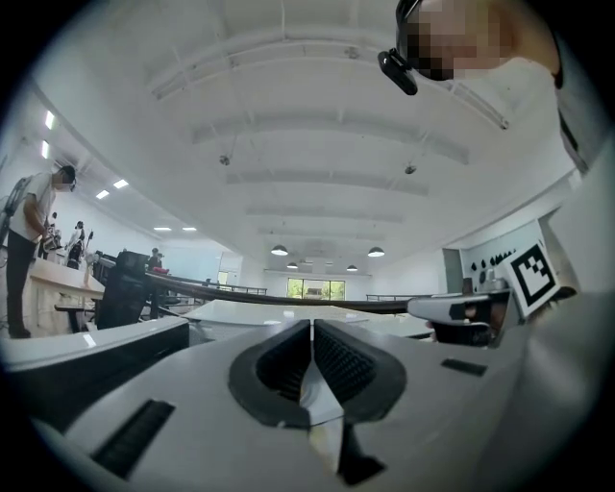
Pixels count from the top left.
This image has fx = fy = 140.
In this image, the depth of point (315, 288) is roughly 7.01m.
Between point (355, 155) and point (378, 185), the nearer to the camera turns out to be point (355, 155).
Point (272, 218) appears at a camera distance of 5.21m.
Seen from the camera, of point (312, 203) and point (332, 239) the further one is point (332, 239).
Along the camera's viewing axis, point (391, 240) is 5.91m out.
